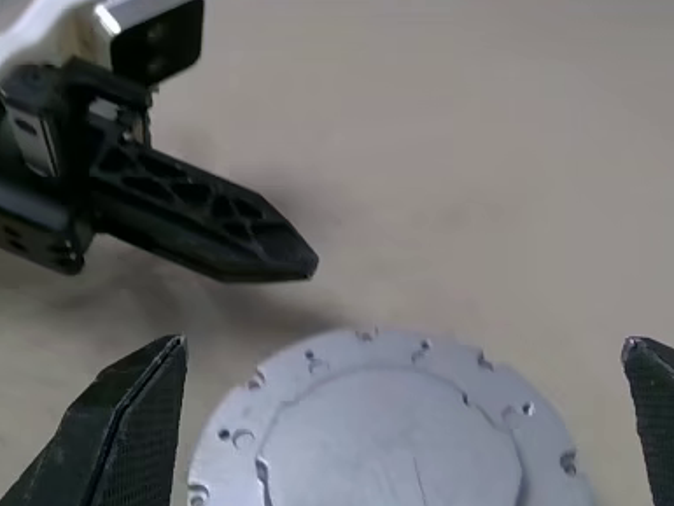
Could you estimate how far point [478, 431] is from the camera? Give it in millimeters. 159 mm
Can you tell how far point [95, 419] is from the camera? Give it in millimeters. 78 mm
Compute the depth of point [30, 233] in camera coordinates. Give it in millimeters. 211 mm
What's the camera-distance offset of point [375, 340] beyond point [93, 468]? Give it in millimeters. 116 mm
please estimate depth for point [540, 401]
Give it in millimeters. 170 mm
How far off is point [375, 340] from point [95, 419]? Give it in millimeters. 115 mm
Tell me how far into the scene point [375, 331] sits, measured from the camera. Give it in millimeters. 189 mm
